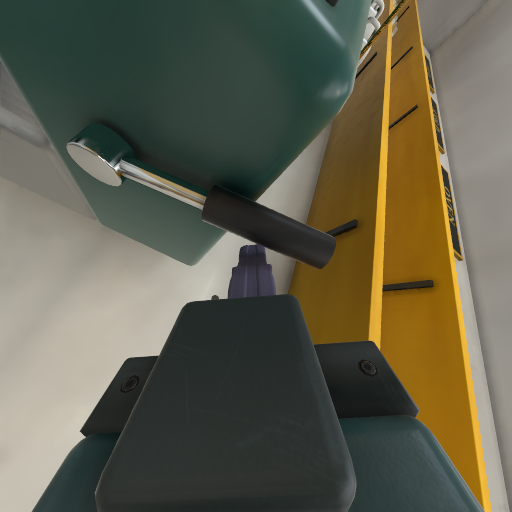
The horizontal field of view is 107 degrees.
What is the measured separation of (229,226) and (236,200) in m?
0.017

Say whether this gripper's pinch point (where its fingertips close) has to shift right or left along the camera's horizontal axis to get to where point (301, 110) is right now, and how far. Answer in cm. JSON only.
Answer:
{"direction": "right", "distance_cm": 2.1}

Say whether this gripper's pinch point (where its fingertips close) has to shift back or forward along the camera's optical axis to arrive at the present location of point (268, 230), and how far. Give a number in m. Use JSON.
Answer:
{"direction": "back", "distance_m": 0.049}

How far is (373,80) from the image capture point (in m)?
0.720

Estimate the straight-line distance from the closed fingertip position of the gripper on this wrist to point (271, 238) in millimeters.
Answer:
50

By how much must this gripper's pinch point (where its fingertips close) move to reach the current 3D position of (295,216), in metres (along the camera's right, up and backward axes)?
(0.133, 0.128, -0.452)

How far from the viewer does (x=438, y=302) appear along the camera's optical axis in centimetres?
49.4

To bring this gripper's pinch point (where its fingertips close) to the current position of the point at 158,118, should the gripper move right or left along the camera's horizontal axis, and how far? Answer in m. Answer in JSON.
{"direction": "left", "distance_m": 0.050}

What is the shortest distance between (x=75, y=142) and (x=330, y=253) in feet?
0.530

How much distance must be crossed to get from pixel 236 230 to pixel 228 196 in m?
0.022

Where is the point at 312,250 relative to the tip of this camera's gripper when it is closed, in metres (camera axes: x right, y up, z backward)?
(0.039, 0.001, 0.046)

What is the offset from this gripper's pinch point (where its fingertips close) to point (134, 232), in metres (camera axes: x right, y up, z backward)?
(-0.174, 0.032, -0.106)

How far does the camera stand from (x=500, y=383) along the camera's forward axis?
944 millimetres

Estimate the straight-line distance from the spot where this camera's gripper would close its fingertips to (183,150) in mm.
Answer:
92

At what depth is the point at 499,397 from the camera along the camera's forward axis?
3.043ft

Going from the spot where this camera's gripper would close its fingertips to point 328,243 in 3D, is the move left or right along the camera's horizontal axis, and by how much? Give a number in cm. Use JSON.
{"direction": "right", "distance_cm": 5.0}

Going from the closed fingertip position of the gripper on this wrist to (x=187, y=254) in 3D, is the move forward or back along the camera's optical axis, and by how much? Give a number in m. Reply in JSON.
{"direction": "forward", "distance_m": 0.115}

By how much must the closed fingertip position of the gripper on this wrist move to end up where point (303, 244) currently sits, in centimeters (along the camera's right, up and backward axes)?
(3.3, 0.5, 4.7)

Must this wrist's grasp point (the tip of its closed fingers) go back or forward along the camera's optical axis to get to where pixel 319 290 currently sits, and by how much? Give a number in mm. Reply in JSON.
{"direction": "forward", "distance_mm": 255}

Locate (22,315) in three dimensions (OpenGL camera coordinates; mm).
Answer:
(-358, -91, -289)
